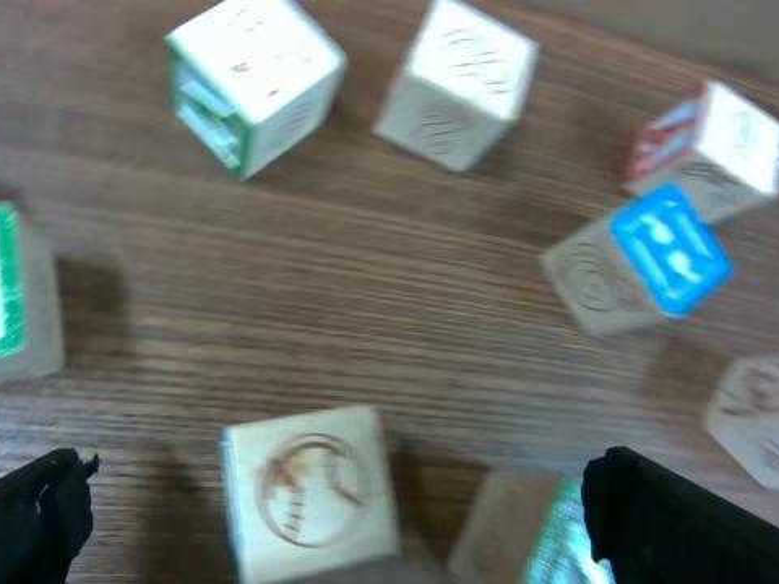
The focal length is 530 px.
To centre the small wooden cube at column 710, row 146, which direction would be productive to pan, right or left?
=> right
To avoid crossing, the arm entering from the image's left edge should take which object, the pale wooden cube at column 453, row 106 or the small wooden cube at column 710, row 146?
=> the pale wooden cube
